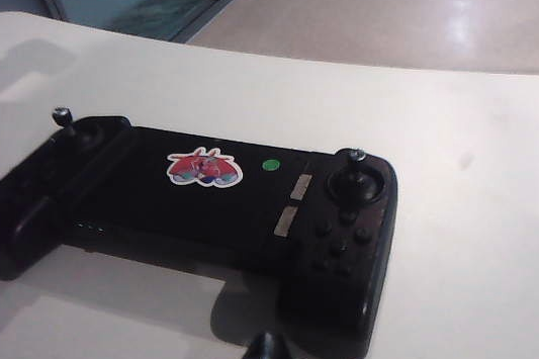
Please report the distance between the fingertips and the remote control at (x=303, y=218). Use mm. Return JSON. Answer: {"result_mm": 121}
How far is the pinkish sticker in front of your fingers, counting only the direction they point (mm)? Return JSON. Answer: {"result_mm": 159}
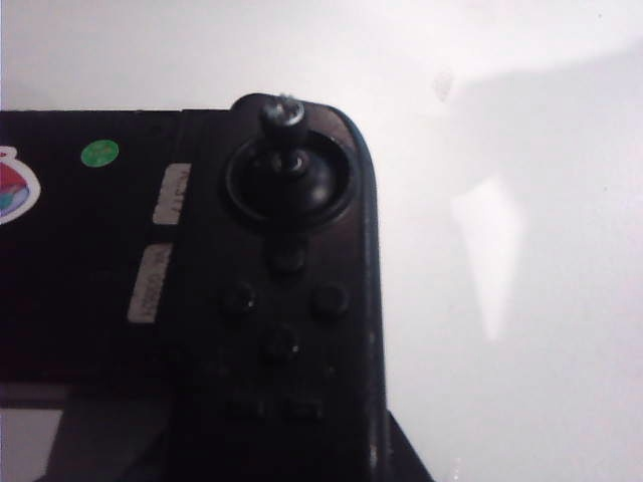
Please report the distance between the fingertips and the pinkish sticker. Use mm. Return JSON. Answer: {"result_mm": 92}
How far is the remote control at (x=191, y=248) in front of your fingers, counting only the direction they point (mm)? Return JSON. Answer: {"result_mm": 19}
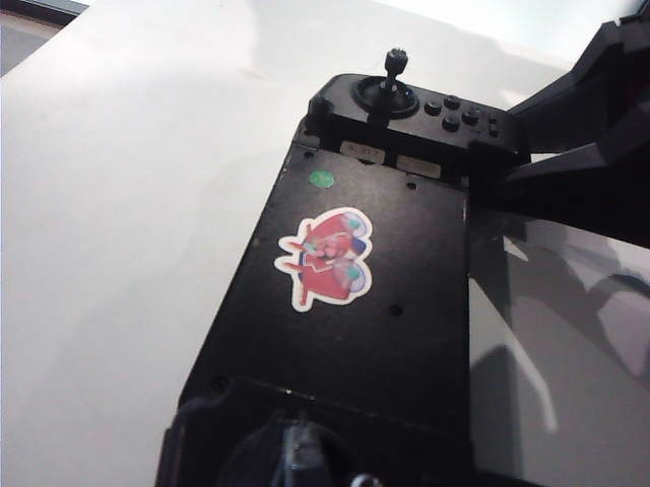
Please report the distance between the fingertips and the pinkish sticker. Use mm. Return JSON. Answer: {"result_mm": 79}
